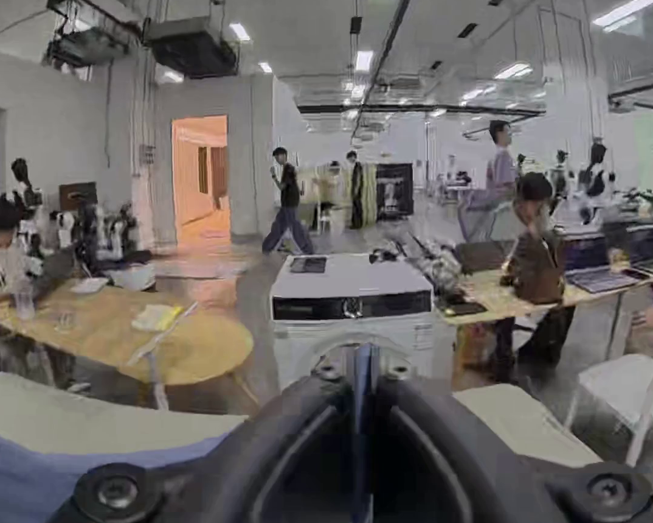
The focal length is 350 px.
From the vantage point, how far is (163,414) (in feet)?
3.201

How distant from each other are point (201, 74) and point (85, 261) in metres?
4.188

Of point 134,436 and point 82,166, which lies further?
point 82,166

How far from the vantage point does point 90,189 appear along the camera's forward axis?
446.4cm

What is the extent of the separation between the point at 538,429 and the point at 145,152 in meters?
6.454

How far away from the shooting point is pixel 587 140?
4625 mm

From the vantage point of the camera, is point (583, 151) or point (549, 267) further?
point (583, 151)

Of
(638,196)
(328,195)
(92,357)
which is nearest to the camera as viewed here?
(92,357)

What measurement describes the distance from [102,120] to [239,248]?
338.5 cm

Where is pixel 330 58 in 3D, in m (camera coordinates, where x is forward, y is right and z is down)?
(7.461, 0.021, -4.916)

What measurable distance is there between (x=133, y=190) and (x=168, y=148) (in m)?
1.034

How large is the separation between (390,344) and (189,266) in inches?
160.83

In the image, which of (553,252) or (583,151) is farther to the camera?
(583,151)

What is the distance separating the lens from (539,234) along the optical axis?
3.866ft

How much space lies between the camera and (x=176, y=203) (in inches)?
237.82

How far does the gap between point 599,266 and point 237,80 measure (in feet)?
19.608

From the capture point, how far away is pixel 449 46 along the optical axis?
289.60 inches

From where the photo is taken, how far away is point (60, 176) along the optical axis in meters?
4.163

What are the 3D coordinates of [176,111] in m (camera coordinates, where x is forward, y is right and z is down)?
(5.500, -2.783, -2.594)

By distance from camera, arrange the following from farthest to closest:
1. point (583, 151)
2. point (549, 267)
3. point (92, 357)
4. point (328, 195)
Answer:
point (328, 195) > point (583, 151) > point (549, 267) > point (92, 357)

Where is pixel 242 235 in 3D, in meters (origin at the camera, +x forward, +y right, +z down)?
(6.160, -1.527, -0.444)

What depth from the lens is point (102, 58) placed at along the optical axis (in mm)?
4303

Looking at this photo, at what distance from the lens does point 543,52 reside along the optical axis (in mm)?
4731
